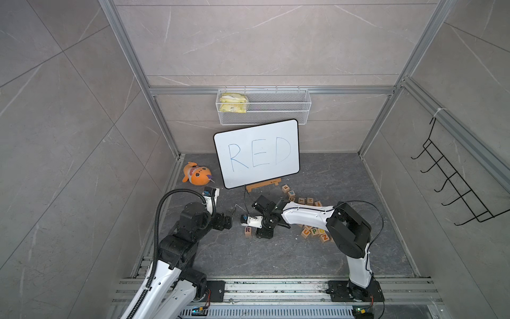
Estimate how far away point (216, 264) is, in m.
0.820
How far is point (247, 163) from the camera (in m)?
0.974
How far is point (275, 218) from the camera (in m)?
0.672
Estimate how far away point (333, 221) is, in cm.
50.5
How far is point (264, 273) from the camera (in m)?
0.796
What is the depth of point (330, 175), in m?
1.131
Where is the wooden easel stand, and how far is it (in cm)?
(276, 181), 104.0 cm
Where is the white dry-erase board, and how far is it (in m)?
(250, 155), 0.953 m
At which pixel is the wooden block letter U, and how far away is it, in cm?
(305, 233), 87.5 cm
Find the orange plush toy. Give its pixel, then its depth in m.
(199, 175), 1.012 m
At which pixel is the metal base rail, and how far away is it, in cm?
(221, 295), 74.5 cm
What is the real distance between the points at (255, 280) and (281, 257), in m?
0.139
